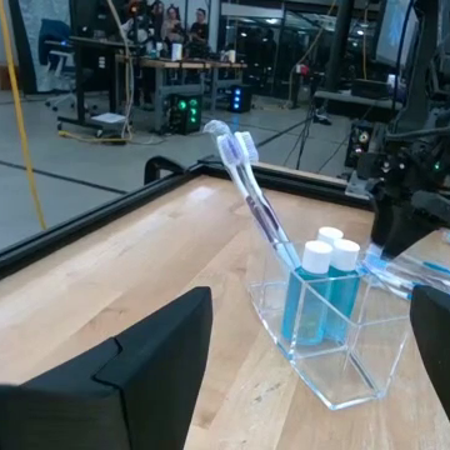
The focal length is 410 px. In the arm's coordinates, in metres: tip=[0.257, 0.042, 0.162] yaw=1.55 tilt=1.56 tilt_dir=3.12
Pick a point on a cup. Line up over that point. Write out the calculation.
Cup: at (325, 338)
Spot straight below the gripper: below the image
Error right in the image ≈ 0.058 m
Error up in the image ≈ 0.205 m
Image right, in the arm's axes = (cos(yaw), sin(yaw)) = (cos(1.55), sin(1.55)) = (0.021, 1.000)
Image up, in the arm's axes = (-sin(yaw), cos(yaw)) = (-1.000, 0.021)
Move = error right × image right + error up × image up = 0.058 × (0.021, 1.000) + 0.205 × (-1.000, 0.021) = (-0.204, 0.062) m
Goal = tip + move = (0.257, 0.042) + (-0.204, 0.062) = (0.053, 0.104) m
Distance to move = √((-0.204)² + 0.062²) = 0.213 m
Lined up to begin with (within 0.02 m)? 0.213 ≥ 0.02, so no
